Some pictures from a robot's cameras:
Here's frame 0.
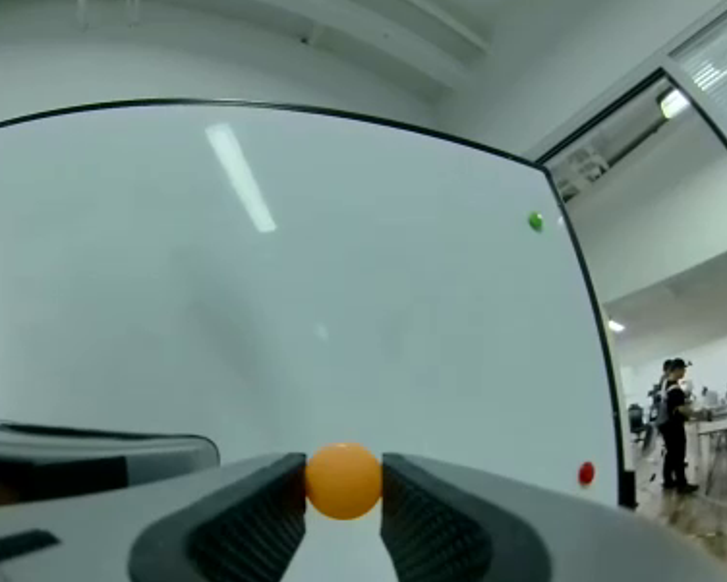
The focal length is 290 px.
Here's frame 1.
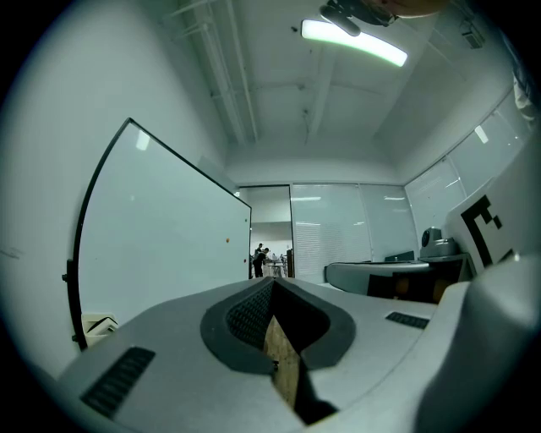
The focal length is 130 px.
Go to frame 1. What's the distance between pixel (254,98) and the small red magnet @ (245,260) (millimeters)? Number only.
2520
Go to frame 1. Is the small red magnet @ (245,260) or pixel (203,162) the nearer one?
small red magnet @ (245,260)
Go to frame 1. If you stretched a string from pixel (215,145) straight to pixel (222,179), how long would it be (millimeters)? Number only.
630
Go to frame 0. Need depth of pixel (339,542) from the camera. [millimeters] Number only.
215
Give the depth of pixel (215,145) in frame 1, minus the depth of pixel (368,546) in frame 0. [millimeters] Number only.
1638
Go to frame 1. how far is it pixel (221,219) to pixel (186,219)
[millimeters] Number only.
293
